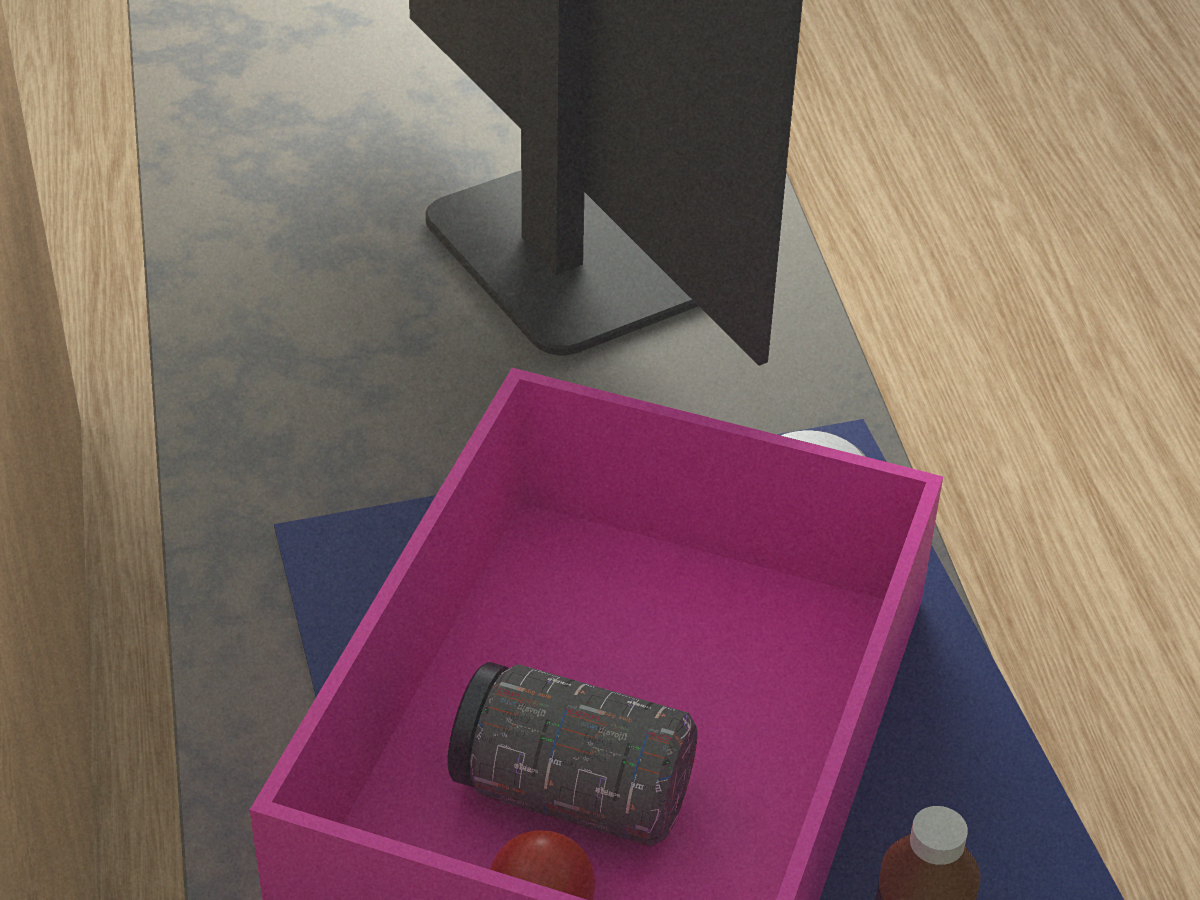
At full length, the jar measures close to 0.15 m.
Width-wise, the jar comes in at 0.08 m.
